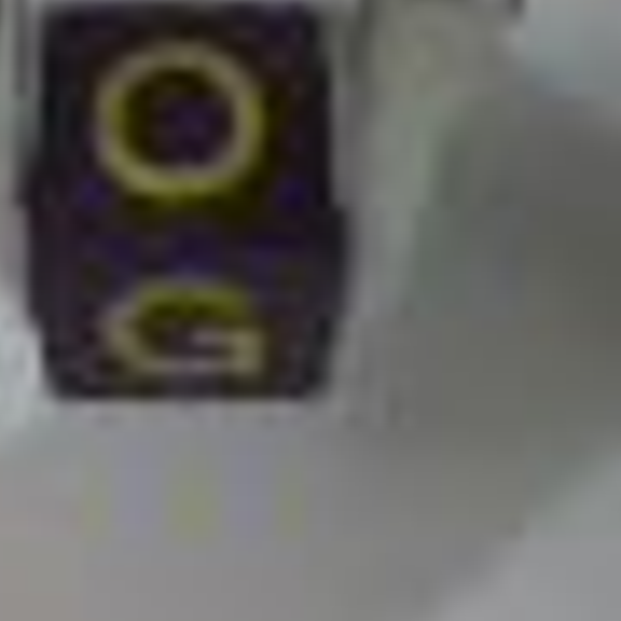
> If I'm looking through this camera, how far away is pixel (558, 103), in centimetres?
28.6
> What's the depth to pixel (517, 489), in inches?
9.4
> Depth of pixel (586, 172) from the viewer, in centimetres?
27.5
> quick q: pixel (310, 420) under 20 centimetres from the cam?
No
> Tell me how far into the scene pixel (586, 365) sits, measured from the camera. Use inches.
9.9
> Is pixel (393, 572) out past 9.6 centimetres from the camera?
Yes
